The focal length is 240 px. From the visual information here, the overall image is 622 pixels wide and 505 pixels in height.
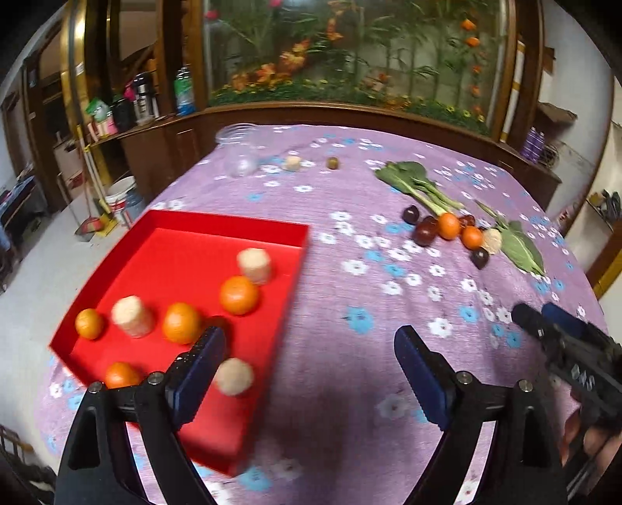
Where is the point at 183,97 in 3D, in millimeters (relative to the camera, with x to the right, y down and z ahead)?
(-749, -969, 1008)

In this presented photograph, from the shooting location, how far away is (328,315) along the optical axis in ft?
0.701

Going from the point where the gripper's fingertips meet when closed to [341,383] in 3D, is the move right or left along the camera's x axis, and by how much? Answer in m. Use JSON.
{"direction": "right", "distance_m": 0.024}

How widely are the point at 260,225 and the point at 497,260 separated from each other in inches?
12.86

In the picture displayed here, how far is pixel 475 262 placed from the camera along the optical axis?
0.843 ft

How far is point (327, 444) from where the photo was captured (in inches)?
5.28

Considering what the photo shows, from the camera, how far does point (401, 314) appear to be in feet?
0.697

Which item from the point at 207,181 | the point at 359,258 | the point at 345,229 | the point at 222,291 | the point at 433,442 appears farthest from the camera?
the point at 207,181

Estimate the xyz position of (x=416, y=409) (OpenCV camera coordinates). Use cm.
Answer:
(8.4, 11.7, 14.9)

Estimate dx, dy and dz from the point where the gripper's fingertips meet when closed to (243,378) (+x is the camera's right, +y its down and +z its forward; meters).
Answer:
(-0.048, 0.048, 0.020)

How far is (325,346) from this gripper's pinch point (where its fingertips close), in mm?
73

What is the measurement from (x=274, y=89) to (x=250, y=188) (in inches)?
43.00

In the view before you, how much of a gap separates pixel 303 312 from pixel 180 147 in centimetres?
146.7

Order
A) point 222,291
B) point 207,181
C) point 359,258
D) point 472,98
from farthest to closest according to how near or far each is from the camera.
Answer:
point 472,98 → point 207,181 → point 359,258 → point 222,291

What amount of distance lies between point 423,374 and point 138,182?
1883mm

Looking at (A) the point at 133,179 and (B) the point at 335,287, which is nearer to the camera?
(B) the point at 335,287

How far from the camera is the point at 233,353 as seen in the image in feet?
0.598

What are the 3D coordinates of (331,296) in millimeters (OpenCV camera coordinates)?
(20, 34, 228)

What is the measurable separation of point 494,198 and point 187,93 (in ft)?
5.033

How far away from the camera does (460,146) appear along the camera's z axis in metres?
1.083

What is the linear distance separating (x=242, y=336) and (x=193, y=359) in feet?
0.384

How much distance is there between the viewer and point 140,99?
1.048 m

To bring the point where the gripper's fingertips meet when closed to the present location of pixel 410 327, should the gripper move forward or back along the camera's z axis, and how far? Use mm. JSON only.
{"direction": "back", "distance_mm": 26}

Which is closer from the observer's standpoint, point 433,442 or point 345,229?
point 433,442

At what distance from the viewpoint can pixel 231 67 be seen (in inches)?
39.15

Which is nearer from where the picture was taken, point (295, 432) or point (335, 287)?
point (295, 432)

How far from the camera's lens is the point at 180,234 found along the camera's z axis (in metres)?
0.287
